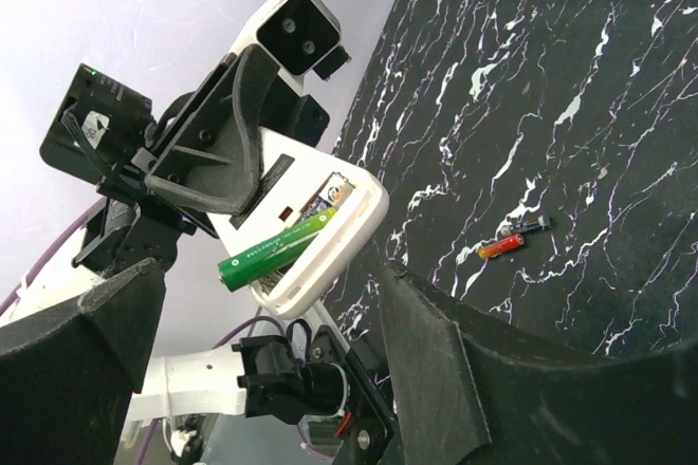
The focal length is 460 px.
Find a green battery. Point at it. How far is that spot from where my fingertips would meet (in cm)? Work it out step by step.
Where the fingertips would meet: pixel (267, 270), depth ≈ 14.9 cm
Green battery: pixel (274, 249), depth ≈ 14.4 cm
Ahead = object depth − fingertip depth = 14.4 − 14.9 = -0.5 cm
Right of the fingertips ≈ 0.2 cm
Down from the fingertips ≈ -0.7 cm
Total distance = √(ahead² + right² + down²) = √((-0.5)² + 0.2² + (-0.7)²) = 0.9 cm
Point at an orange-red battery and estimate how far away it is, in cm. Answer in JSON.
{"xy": [499, 246], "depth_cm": 41.4}
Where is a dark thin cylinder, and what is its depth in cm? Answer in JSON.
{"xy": [530, 227], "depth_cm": 39.3}
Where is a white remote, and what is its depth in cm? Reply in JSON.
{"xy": [345, 241], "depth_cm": 13.7}
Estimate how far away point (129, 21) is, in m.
0.619
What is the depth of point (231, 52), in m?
0.269
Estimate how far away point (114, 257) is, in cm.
34.4
